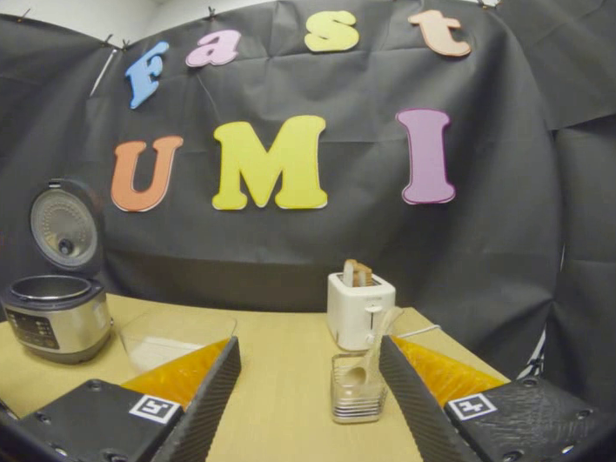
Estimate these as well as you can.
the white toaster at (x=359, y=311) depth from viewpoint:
22 in
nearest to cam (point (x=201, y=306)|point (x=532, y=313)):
point (x=532, y=313)
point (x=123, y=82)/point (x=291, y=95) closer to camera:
point (x=291, y=95)
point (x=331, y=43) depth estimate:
31 in
